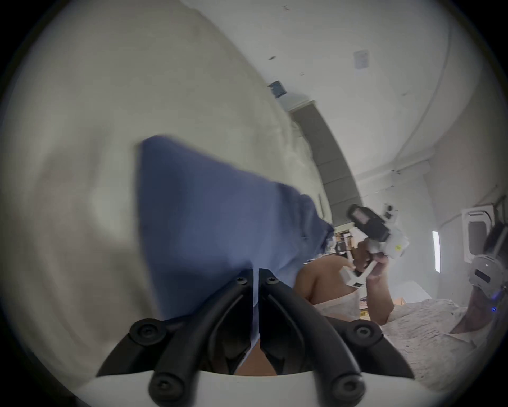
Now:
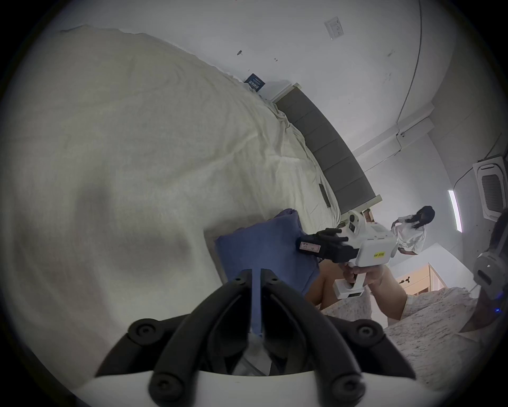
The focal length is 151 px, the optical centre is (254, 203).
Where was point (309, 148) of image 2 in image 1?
[314, 160]
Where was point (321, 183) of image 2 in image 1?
[319, 193]
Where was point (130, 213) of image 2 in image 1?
[200, 129]
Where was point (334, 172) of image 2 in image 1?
[332, 187]
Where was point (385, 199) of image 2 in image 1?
hidden
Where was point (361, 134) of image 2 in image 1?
[359, 163]
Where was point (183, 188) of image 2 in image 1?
[239, 138]
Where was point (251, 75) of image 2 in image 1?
[275, 82]
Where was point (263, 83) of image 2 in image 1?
[284, 92]
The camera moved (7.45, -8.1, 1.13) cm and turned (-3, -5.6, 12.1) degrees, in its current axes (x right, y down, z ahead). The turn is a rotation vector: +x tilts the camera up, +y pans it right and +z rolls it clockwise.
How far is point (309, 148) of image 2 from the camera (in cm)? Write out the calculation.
Match in image 1: (314, 160)
Lens distortion: too large to triangulate
Estimated depth ≈ 101.1 cm
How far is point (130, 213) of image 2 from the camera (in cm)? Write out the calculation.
Match in image 1: (200, 129)
Lens distortion: too large to triangulate
Estimated depth ≈ 12.5 cm
